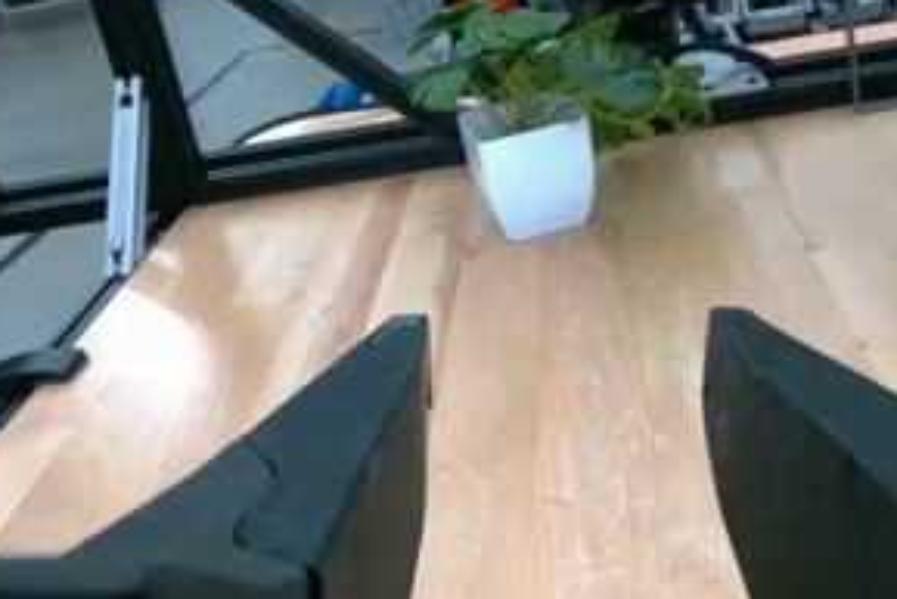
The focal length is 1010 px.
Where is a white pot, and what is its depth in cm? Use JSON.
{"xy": [535, 162], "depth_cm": 55.8}
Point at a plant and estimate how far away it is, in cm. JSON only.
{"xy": [535, 66], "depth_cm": 55.9}
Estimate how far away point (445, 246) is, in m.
0.59
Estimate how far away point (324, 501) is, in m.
0.07
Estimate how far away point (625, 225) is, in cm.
57.3
